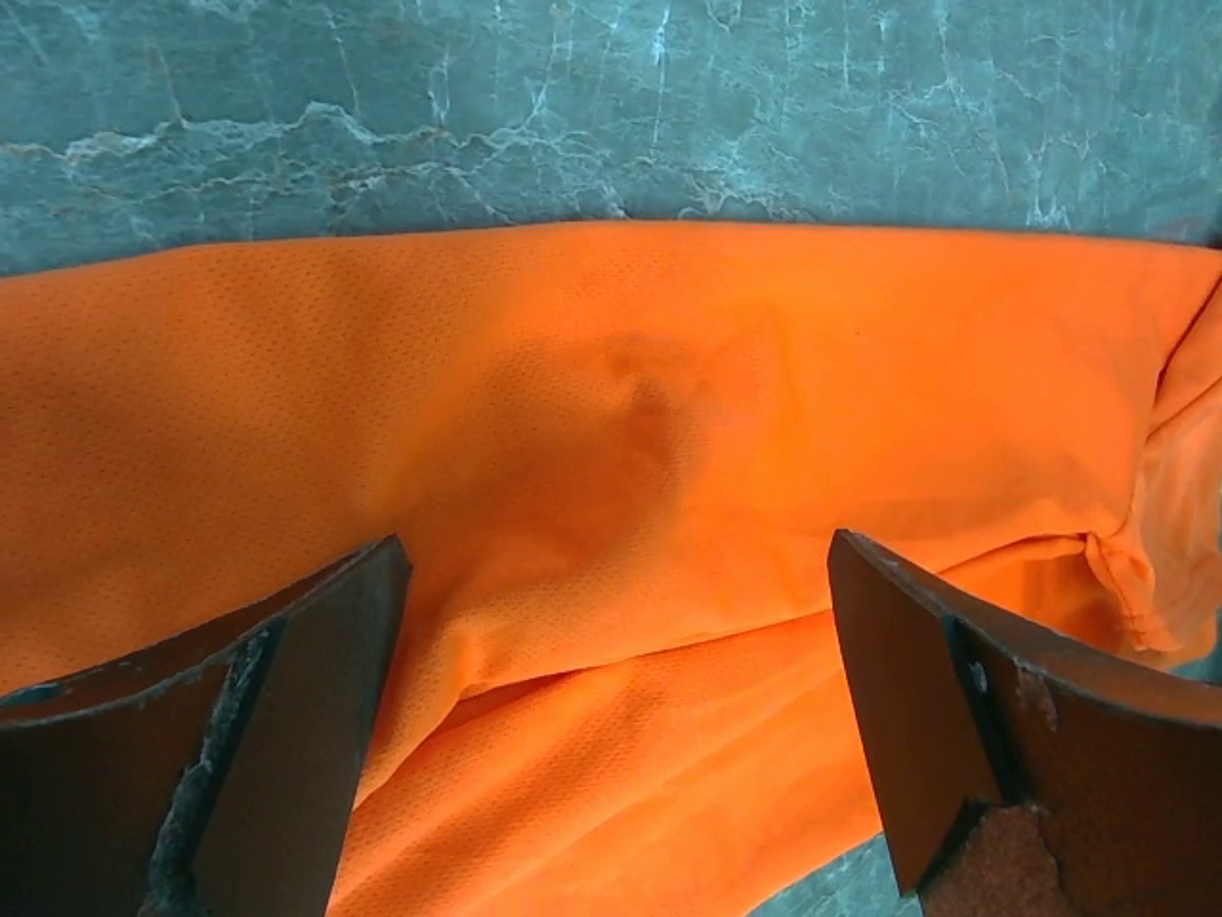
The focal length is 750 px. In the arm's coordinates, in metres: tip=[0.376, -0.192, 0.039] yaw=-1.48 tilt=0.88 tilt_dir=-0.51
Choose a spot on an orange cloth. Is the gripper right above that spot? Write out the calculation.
Orange cloth: at (617, 428)
Spot straight below the gripper: (575, 538)
Error right in the image ~ 0.016 m
Error up in the image ~ 0.022 m
Image right, in the arm's axes = (cos(yaw), sin(yaw)) = (cos(-1.48), sin(-1.48)) = (0.091, -0.996)
Image up, in the arm's axes = (-sin(yaw), cos(yaw)) = (0.996, 0.091)
Move = error right * image right + error up * image up = 0.016 * (0.091, -0.996) + 0.022 * (0.996, 0.091) = (0.023, -0.014) m
Goal = tip + move = (0.376, -0.192) + (0.023, -0.014) = (0.399, -0.206) m
Length of the move = sqrt(0.023**2 + (-0.014)**2) = 0.027 m
Lined up (within 0.02 m)? 0.027 >= 0.02, so no
